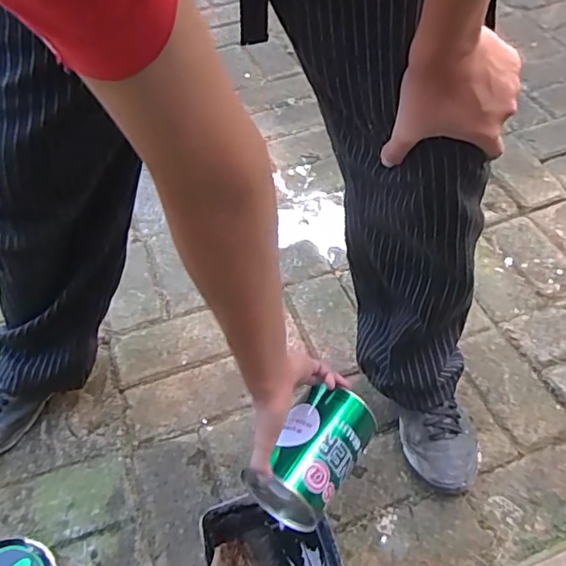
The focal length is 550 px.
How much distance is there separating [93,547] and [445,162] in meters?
0.65

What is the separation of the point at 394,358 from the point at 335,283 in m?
0.31

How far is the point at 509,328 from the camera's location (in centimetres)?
95.1

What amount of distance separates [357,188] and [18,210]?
360 millimetres

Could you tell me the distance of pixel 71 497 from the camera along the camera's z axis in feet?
2.50

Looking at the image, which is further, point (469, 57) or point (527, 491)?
point (527, 491)

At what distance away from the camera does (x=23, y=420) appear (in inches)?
32.36

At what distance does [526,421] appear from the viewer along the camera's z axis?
2.719ft

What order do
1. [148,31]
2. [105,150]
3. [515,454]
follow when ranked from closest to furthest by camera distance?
[148,31] → [105,150] → [515,454]

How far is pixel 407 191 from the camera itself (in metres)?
0.52

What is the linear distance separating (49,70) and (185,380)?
546 millimetres

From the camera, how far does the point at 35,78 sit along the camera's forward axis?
46.9 cm

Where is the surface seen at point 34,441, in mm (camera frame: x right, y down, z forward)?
(-383, 245, 821)

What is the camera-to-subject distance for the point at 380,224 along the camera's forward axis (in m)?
0.62

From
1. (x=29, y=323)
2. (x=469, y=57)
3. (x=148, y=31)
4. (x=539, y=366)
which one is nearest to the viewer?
(x=148, y=31)

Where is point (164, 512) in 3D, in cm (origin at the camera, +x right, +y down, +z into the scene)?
(-16.6, 32.3, 74.9)

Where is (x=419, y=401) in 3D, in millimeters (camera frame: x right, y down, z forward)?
(191, 167, 769)

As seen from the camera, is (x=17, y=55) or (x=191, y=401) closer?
(x=17, y=55)

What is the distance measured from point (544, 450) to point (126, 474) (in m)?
0.61

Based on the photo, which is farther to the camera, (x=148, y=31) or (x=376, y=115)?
(x=376, y=115)

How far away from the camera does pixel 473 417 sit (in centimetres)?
83.8

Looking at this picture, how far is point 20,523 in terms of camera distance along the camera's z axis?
736 millimetres

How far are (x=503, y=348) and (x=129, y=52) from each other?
83.9 cm
